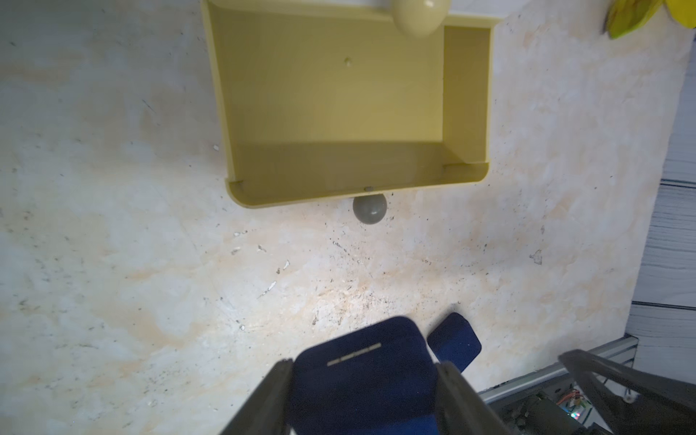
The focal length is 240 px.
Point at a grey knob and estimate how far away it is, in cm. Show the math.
Pixel: (370, 209)
Opposite edges: (353, 211), (387, 208)
Size in the image = sqrt((387 - 353)^2 + (211 - 208)^2) = 34 px
Physical size ≈ 2.7 cm
Distance from the camera = focal length * physical size / size in the image = 240 * 2.7 / 34 = 19.1 cm
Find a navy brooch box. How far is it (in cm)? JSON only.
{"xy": [361, 361], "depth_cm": 8.4}
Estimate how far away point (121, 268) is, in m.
0.178
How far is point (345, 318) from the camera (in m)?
0.251
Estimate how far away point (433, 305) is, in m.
0.289
